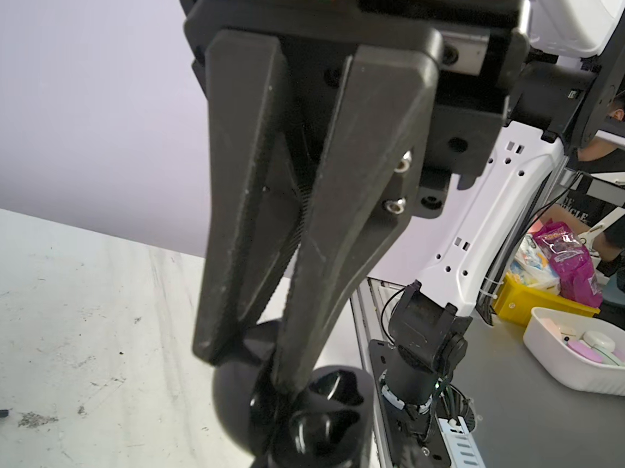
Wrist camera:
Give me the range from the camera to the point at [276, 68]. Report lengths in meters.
around 0.10 meters
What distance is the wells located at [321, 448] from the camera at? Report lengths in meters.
around 0.08 meters
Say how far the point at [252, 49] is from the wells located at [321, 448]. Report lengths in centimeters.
around 9 centimeters
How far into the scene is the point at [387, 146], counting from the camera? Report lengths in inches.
around 4 inches
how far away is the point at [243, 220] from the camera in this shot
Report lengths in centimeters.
around 10 centimeters
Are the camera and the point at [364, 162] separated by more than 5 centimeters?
yes
